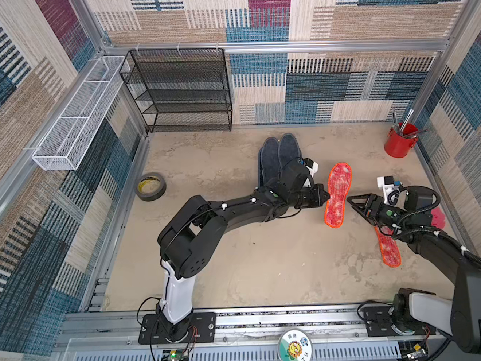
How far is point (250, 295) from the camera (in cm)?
80.3
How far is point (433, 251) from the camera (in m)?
0.587
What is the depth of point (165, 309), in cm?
61.4
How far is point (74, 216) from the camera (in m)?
0.818
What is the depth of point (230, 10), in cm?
87.2
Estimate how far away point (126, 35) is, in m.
0.933
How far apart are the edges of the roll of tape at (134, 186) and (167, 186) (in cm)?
12.1
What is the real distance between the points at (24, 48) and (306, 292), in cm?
96.0
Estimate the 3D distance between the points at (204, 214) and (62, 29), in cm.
69.4
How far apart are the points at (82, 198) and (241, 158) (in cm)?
55.1
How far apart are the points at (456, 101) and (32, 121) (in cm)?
127.0
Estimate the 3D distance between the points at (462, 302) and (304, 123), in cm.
92.2
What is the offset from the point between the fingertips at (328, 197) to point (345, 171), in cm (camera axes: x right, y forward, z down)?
7.1, 6.1, -7.8
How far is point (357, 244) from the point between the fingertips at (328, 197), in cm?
18.5
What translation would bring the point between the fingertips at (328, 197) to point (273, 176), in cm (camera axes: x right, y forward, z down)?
-17.0, 14.5, -5.2
